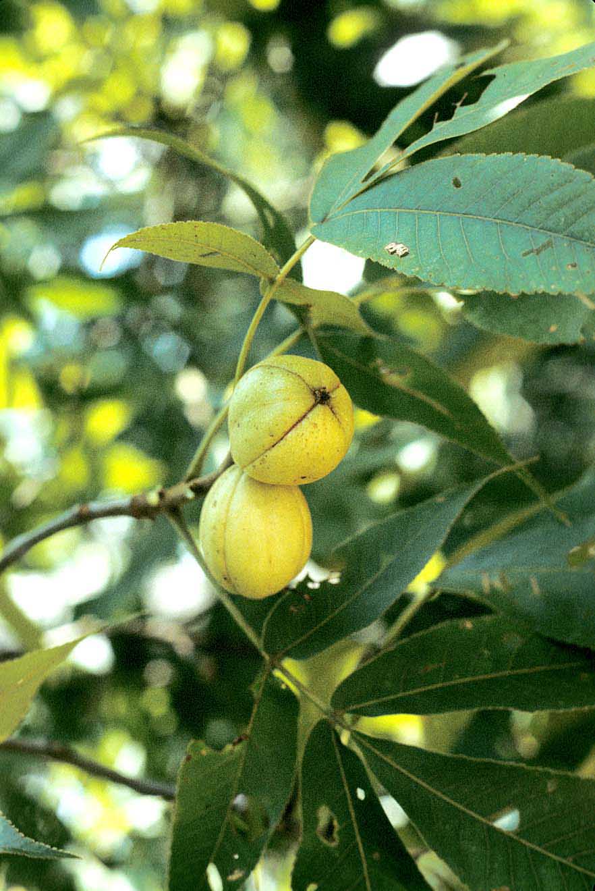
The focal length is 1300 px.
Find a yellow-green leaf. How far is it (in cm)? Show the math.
Location: (204, 247)
Edge pixels: (120, 238), (275, 263)
Apparent size = sqrt((275 - 120)^2 + (263 - 238)^2) = 157 px
Real size ≈ 3.9 cm
Distance = focal length * real size / apparent size = 1300 * 3.9 / 157 = 32.3 cm
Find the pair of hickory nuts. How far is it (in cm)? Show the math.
Location: (272, 473)
Edge pixels: (236, 592), (307, 359)
Apparent size = sqrt((307 - 236)^2 + (592 - 359)^2) = 244 px
Real size ≈ 6.4 cm
Distance = focal length * real size / apparent size = 1300 * 6.4 / 244 = 34.1 cm
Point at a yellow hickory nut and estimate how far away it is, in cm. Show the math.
Location: (253, 534)
Edge pixels: (234, 464), (272, 592)
Apparent size = sqrt((272 - 234)^2 + (592 - 464)^2) = 134 px
Real size ≈ 3.6 cm
Distance = focal length * real size / apparent size = 1300 * 3.6 / 134 = 34.9 cm
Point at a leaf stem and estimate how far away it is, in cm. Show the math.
Location: (266, 305)
Edge pixels: (233, 383), (310, 235)
Apparent size = sqrt((310 - 233)^2 + (383 - 235)^2) = 167 px
Real size ≈ 4.4 cm
Distance = focal length * real size / apparent size = 1300 * 4.4 / 167 = 34.3 cm
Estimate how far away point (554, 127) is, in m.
0.388
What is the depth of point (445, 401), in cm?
38.9
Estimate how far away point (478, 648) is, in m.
0.367
